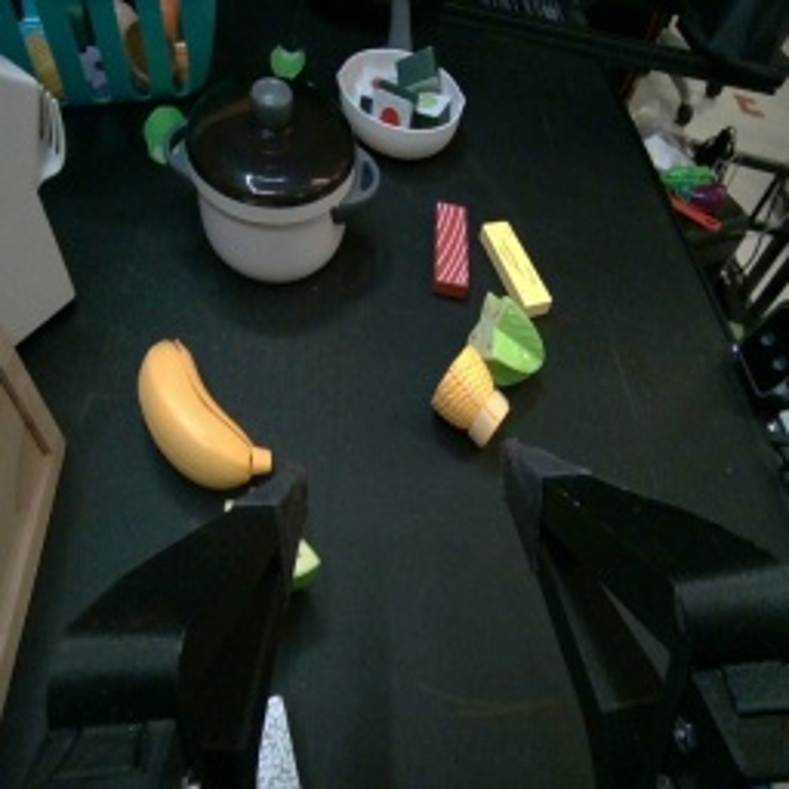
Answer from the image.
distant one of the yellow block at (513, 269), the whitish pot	yellow block
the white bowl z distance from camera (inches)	16.8
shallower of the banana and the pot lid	banana
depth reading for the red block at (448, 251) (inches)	14.8
